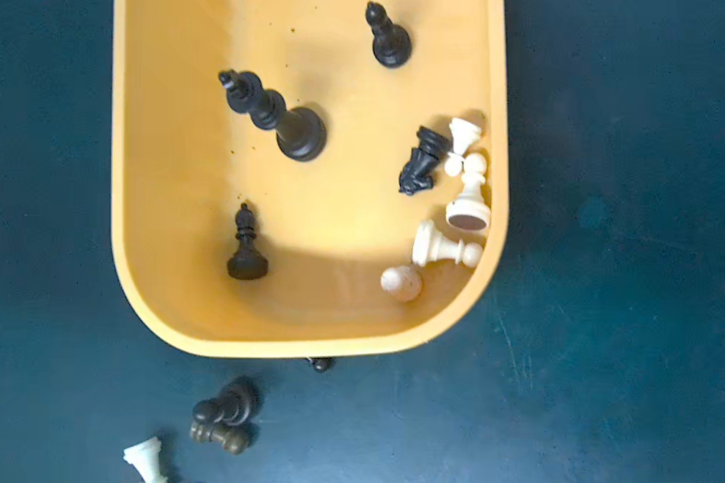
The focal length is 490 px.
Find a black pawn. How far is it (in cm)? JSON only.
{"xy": [390, 36], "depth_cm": 24.1}
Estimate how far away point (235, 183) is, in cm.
26.7
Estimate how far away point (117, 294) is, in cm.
28.9
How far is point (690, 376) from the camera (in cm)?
22.6
